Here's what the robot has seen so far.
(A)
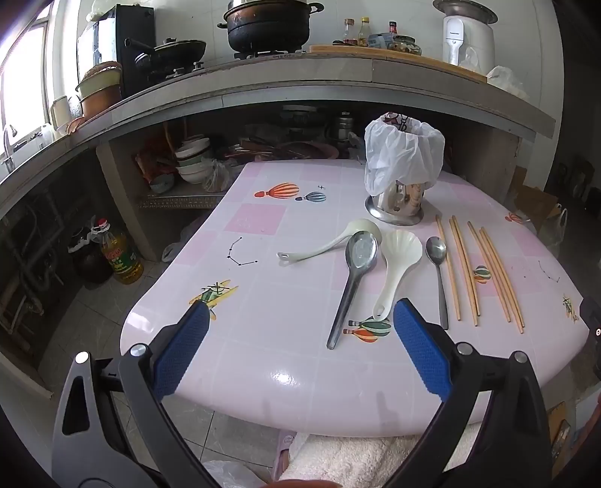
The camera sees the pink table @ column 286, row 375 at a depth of 198 millimetres.
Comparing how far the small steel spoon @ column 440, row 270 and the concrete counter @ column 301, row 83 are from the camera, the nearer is the small steel spoon.
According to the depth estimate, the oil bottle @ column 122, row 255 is 828 millimetres from the camera.
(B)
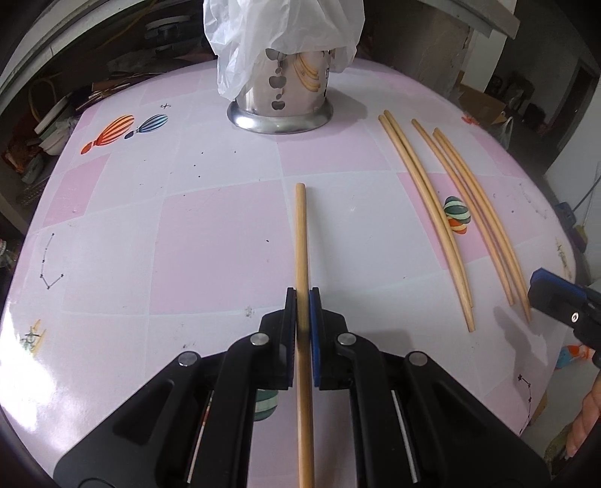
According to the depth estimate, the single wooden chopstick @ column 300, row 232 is 146 millimetres from the camera.
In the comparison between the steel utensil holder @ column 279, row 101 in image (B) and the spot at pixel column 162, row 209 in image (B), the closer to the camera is the spot at pixel column 162, row 209 in image (B).
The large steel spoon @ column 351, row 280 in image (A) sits 296 millimetres from the camera.
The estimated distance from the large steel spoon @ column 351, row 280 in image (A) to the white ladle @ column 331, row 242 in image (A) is 72 millimetres.
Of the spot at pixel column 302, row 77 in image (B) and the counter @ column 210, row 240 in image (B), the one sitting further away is the spot at pixel column 302, row 77 in image (B).
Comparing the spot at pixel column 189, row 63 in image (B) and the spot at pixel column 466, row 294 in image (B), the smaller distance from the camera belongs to the spot at pixel column 466, row 294 in image (B).
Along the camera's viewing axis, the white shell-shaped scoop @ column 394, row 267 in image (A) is 302 millimetres out.
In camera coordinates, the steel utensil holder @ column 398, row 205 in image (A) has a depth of 374 millimetres.
